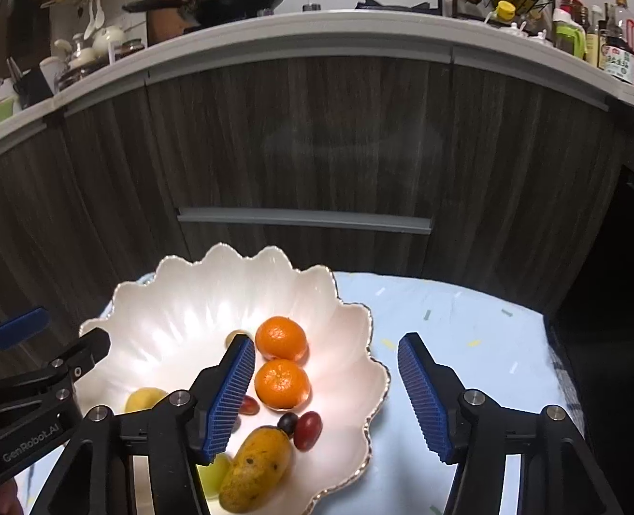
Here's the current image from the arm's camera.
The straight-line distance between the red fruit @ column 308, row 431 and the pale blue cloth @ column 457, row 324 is 195 mm.
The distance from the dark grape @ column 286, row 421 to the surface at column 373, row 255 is 471 mm.
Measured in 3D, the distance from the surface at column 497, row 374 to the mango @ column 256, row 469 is 233 mm.
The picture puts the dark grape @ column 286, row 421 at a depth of 205 mm.
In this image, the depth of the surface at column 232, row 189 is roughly 599 mm.
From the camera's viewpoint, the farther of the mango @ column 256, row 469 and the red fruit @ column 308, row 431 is the red fruit.
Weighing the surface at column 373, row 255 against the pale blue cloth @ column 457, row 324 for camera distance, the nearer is the pale blue cloth @ column 457, row 324.
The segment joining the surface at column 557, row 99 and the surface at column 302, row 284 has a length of 542 mm.
